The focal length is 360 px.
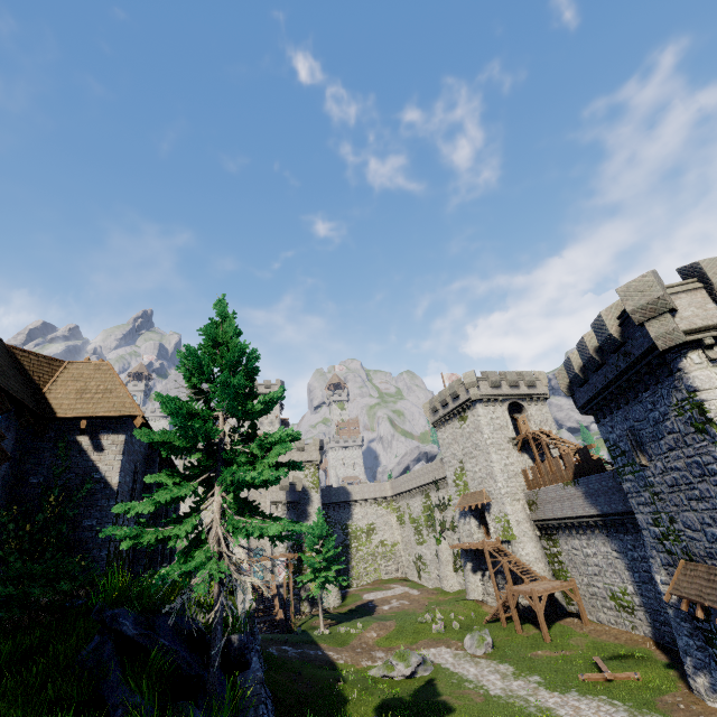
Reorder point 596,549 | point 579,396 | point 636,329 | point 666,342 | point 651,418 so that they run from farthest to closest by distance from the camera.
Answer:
point 596,549 > point 579,396 > point 651,418 > point 636,329 > point 666,342

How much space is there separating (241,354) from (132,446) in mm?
7843

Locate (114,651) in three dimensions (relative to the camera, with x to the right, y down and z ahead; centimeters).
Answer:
(-476, 572, 700)

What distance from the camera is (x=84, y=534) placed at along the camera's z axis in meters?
11.7

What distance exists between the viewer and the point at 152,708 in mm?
6203

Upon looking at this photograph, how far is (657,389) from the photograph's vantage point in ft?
52.8

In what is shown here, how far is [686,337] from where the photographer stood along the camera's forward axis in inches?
554

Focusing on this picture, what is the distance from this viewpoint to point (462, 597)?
42.6m

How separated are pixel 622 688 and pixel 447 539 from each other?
3244 centimetres

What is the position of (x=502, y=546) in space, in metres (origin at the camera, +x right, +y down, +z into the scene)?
(14.29, 18.63, 35.59)

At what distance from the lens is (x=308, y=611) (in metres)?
47.3

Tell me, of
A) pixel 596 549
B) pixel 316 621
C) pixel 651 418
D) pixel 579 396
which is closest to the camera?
pixel 651 418

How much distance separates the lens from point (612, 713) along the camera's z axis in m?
16.6

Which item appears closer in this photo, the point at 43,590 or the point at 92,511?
the point at 43,590

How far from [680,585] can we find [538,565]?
17.7 m

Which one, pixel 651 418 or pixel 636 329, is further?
pixel 651 418

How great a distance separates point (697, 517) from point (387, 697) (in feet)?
59.6

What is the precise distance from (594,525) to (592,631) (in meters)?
7.22

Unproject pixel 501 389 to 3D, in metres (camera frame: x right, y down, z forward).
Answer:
(16.25, 3.50, 40.78)

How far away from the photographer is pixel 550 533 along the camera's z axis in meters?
32.9

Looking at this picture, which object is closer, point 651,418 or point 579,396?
point 651,418

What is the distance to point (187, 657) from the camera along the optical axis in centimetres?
727

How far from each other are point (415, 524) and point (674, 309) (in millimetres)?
53340
